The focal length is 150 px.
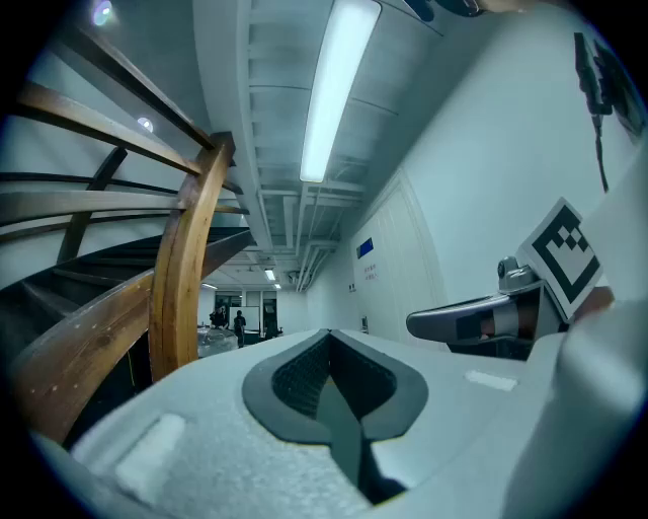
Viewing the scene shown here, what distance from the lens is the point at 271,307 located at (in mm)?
4295

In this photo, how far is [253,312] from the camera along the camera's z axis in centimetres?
440.7

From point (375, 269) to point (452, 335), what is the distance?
1.20 metres

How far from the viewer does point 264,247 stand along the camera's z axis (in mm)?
2426

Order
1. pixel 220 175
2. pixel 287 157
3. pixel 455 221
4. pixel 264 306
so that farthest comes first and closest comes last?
pixel 264 306
pixel 287 157
pixel 220 175
pixel 455 221

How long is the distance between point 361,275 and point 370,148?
116.7 cm

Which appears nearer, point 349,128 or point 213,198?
point 213,198

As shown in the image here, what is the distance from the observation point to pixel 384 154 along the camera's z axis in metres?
1.07

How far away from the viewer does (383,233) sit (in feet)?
3.73

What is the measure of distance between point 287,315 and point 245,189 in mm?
3752

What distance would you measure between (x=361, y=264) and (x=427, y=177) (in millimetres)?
934

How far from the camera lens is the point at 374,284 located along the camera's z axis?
1257 millimetres

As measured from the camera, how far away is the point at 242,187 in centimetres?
118.1

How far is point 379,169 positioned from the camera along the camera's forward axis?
116.7 cm

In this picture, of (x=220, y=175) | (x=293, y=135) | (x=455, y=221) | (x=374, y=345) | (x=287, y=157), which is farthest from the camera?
(x=287, y=157)

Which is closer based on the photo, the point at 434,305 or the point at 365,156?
the point at 434,305

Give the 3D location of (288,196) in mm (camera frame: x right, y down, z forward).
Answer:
(-343, -566, 1350)

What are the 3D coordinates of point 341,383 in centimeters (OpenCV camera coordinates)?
(1.1, 8.1, 8.1)

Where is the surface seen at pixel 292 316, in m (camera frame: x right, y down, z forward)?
(-0.941, 1.736, 4.168)

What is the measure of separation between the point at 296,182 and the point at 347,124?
0.76m

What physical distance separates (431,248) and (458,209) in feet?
0.81

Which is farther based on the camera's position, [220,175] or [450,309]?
[220,175]

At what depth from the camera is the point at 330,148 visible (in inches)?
33.49
